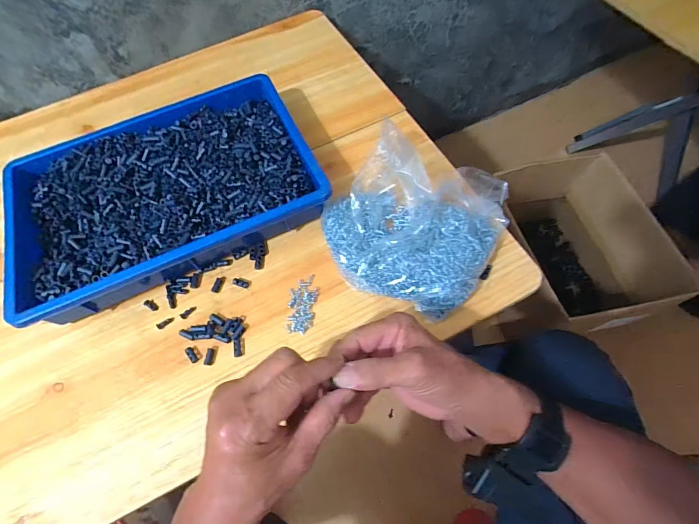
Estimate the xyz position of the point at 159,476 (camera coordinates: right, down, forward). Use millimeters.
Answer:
(-189, 214, 354)

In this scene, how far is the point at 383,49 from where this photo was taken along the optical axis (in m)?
0.831

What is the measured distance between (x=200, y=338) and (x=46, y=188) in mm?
291

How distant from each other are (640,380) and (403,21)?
1.101 m

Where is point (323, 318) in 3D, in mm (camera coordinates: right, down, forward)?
(-30, 64, 408)

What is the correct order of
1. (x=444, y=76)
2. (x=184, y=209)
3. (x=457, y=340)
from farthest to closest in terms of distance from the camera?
(x=444, y=76) → (x=457, y=340) → (x=184, y=209)

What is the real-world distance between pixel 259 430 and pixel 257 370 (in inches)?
1.71

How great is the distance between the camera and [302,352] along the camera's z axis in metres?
0.395

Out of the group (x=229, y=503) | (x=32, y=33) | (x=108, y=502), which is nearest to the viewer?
(x=229, y=503)

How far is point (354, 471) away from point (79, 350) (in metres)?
0.637

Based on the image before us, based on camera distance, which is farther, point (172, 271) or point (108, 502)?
point (172, 271)

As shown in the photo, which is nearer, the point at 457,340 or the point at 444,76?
the point at 457,340

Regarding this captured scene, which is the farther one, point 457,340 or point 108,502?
point 457,340

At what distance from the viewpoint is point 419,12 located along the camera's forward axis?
79.6 cm

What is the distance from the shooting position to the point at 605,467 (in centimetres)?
30.8

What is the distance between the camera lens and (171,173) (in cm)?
45.4

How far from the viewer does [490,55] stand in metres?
1.012

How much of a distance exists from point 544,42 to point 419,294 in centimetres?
107.3

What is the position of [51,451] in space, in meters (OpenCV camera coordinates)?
(-0.305, 0.194, 0.364)

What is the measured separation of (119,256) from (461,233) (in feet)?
1.273

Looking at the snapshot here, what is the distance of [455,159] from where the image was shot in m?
1.170

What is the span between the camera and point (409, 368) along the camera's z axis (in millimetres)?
263
